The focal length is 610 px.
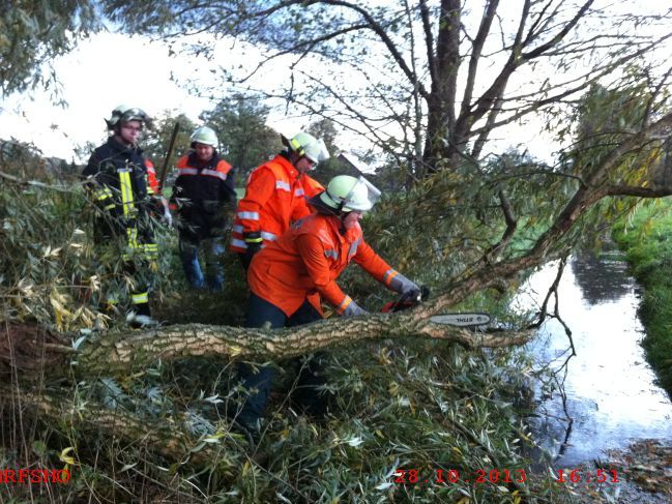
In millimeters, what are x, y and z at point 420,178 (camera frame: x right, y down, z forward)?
(754, -653, 5401)

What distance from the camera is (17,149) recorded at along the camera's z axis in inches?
127

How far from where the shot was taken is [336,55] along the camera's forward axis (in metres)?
6.18

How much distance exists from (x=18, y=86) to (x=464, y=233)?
345 cm

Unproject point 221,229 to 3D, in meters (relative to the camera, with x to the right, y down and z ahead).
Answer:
(-1.02, -0.20, 5.41)

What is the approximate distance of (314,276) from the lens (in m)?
3.52

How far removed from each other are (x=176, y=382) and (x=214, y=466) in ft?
2.99

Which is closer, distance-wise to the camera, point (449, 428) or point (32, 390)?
point (32, 390)

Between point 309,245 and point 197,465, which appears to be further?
point 309,245

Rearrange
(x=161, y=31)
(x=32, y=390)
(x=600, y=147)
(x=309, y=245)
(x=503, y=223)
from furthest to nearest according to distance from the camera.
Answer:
(x=161, y=31) > (x=503, y=223) > (x=600, y=147) > (x=309, y=245) > (x=32, y=390)

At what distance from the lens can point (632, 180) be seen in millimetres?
4499

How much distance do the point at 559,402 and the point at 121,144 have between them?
166 inches

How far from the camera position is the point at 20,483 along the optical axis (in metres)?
2.55

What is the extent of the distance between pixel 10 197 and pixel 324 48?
386cm

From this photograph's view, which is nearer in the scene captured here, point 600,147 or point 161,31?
point 600,147

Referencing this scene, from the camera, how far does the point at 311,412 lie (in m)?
4.03

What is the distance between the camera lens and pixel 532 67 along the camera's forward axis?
5.96 metres

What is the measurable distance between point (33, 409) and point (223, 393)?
1.30 meters

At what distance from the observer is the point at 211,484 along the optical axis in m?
2.97

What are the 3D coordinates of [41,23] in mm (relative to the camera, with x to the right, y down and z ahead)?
(-1855, -1444, 3868)

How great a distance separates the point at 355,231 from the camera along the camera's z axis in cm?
376

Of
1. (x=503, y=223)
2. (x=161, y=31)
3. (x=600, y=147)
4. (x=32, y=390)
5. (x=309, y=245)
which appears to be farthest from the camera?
(x=161, y=31)

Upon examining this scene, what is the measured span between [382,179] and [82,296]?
2997mm
